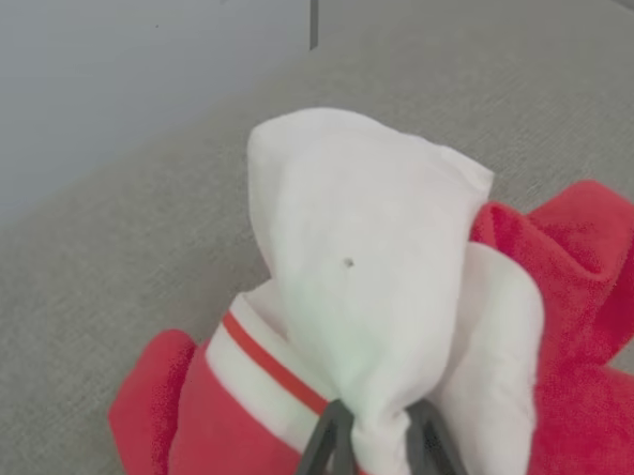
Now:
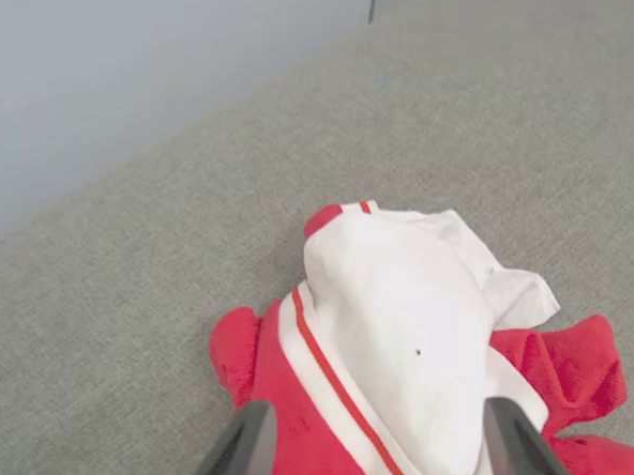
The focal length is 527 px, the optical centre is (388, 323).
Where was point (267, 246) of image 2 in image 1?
[180, 283]
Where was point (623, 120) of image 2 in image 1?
[587, 115]
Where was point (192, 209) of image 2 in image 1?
[90, 250]
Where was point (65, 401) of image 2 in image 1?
out of view
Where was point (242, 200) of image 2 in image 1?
[151, 235]
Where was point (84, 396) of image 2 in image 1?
out of view
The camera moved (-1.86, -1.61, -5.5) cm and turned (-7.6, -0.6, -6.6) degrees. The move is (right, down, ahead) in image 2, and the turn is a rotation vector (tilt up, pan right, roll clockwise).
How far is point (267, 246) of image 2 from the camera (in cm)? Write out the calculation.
Same point in image 1: (180, 283)
Lens distortion: small
With the camera's turn undone = (180, 283) rotated by (7.6, 0.6, 6.6) degrees = (192, 188)
Shift in x = 192 - 267 = -75 px
Pixels from centre = 192 - 388 = -196 px
Depth = (focal length * move right - pixels from centre * move ahead) / shift = (527 * (-1.86) - (-196) * (-5.5)) / (-75) = (-980.22 - 1078) / (-75) = -2058.22 / (-75) = 27.4 cm
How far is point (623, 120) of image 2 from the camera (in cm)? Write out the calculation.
Same point in image 1: (587, 115)
Lens distortion: small
With the camera's turn undone = (587, 115) rotated by (7.6, 0.6, 6.6) degrees = (634, 55)
Shift in y = 55 - 120 = -65 px
Pixels from centre = 55 - 323 = -268 px
Depth = (focal length * move down - pixels from centre * move ahead) / shift = (527 * (-1.61) - (-268) * (-5.5)) / (-65) = (-848.47 - 1474) / (-65) = -2322.47 / (-65) = 35.7 cm
